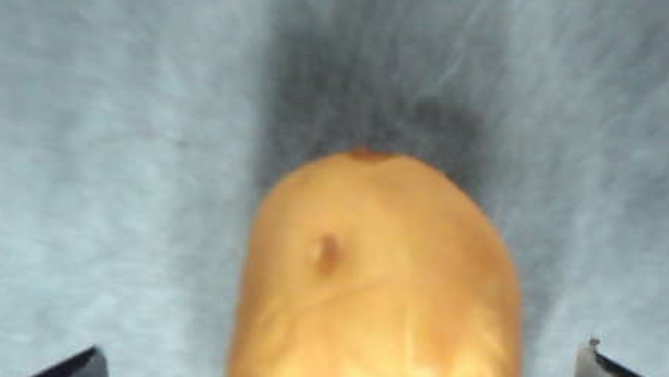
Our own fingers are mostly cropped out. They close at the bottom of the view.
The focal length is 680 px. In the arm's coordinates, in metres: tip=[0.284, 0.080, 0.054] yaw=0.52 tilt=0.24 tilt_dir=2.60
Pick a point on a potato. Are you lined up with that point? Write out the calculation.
Potato: at (375, 364)
Where the gripper would land: (351, 364)
Offset right in the image: about 0.006 m
Offset up in the image: about 0.009 m
Image right, in the arm's axes = (cos(yaw), sin(yaw)) = (cos(0.52), sin(0.52)) = (0.868, 0.497)
Image up, in the arm's axes = (-sin(yaw), cos(yaw)) = (-0.497, 0.868)
Move = offset right * image right + offset up * image up = 0.006 * (0.868, 0.497) + 0.009 * (-0.497, 0.868) = (0.001, 0.011) m
Goal = tip + move = (0.284, 0.080) + (0.001, 0.011) = (0.285, 0.091) m
Length of the move = sqrt(0.001^2 + 0.011^2) = 0.011 m
Lined up (within 0.02 m)? 0.011 < 0.02, so yes
